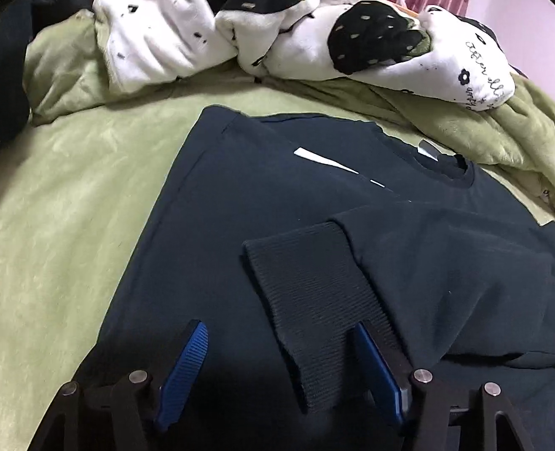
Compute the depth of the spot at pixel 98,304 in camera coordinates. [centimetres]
Somewhere near 11.3 cm.
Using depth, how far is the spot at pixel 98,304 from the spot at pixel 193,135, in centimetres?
About 14.9 cm apart.
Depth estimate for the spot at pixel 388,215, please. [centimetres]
I'd say 16.4 cm.
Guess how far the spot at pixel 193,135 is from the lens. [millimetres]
200 mm from the camera.
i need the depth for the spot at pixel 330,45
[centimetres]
28.7 cm from the camera.
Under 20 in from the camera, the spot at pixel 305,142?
Yes
